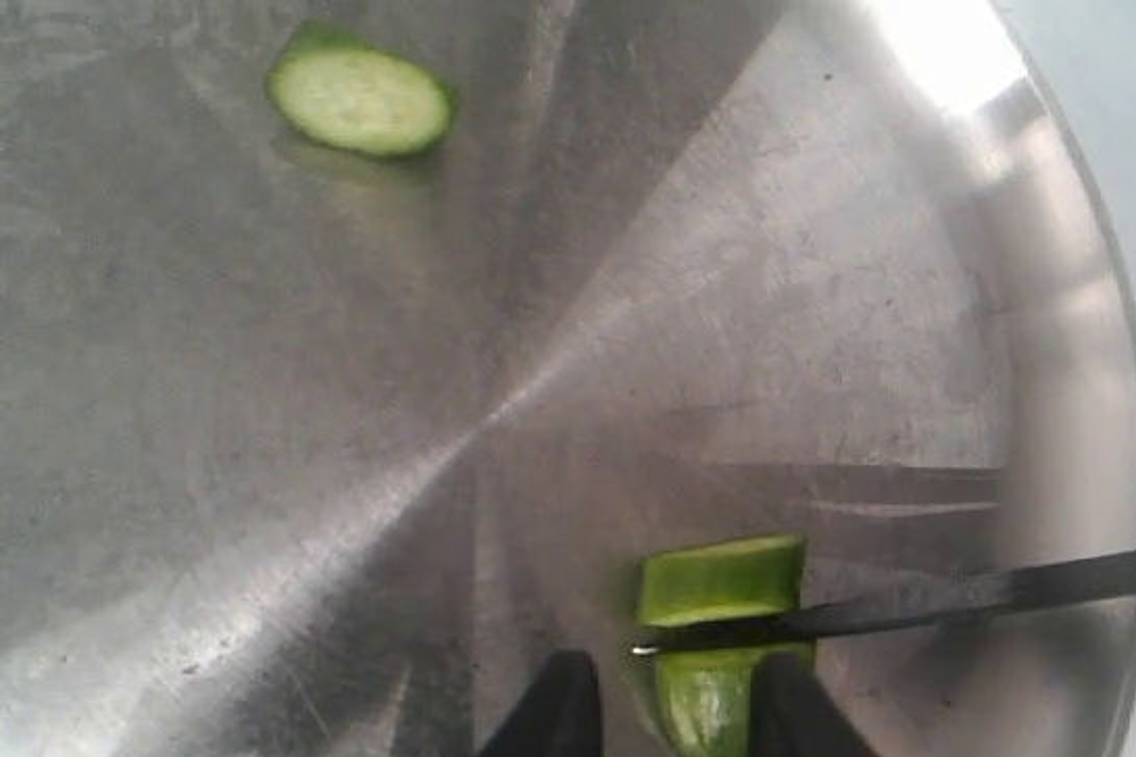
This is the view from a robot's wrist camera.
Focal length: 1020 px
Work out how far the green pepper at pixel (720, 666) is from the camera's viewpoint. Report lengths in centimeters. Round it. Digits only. 16
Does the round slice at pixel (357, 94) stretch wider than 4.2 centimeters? no
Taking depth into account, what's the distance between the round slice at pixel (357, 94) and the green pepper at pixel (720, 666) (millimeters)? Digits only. 103
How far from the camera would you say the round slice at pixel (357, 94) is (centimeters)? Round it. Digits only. 16
